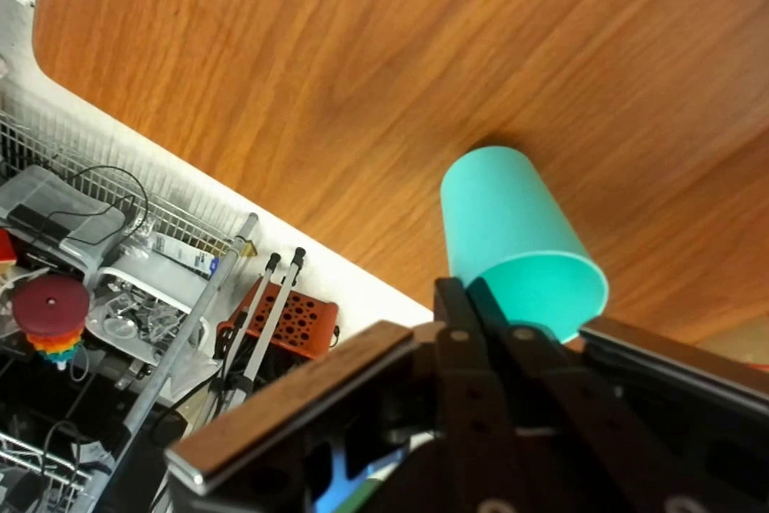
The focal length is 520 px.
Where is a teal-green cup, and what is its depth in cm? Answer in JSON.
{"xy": [511, 204], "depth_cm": 17.0}
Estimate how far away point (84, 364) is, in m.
1.515
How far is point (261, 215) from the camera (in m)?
1.317
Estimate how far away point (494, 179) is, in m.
0.186
